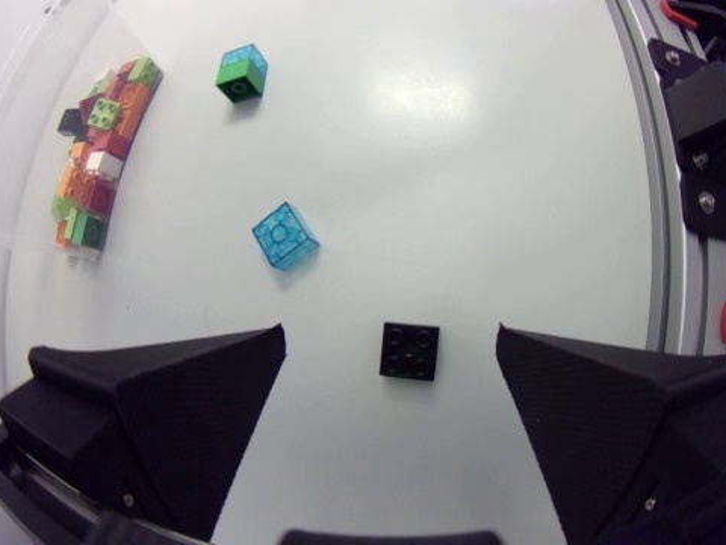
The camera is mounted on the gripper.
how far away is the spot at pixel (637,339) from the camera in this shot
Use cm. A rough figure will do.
About 17 cm
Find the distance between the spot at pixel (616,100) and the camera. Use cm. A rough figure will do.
About 19 cm
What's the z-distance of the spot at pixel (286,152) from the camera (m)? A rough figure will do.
About 0.24 m
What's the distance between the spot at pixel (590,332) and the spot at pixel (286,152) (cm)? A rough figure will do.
About 25 cm
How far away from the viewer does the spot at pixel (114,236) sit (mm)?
About 284 mm
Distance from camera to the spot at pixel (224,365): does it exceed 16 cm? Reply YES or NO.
NO
